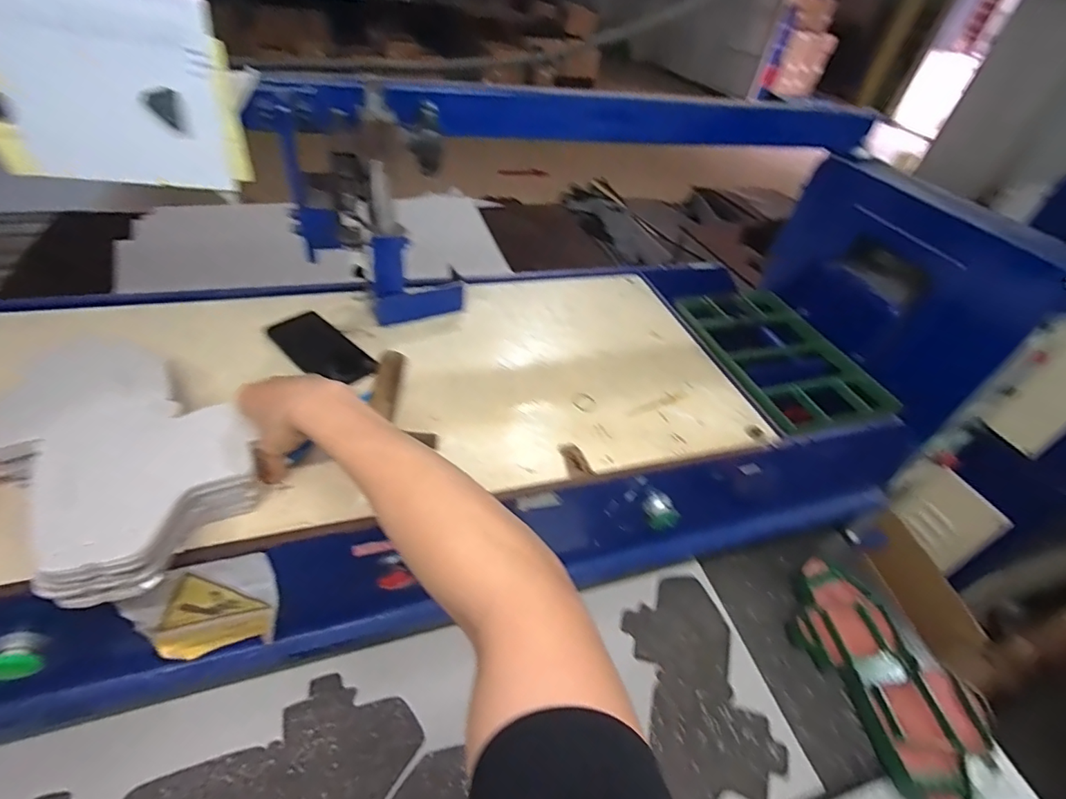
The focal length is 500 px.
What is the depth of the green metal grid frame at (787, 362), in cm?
79.1
